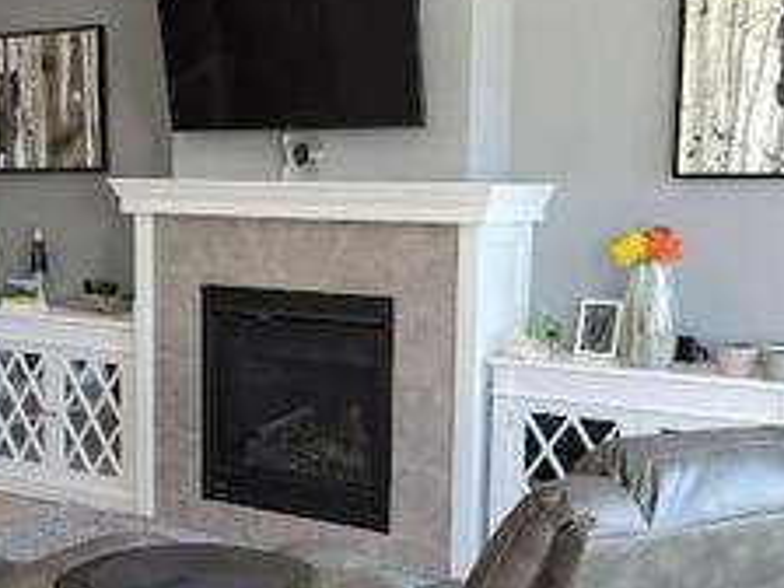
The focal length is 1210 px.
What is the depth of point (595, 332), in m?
4.355
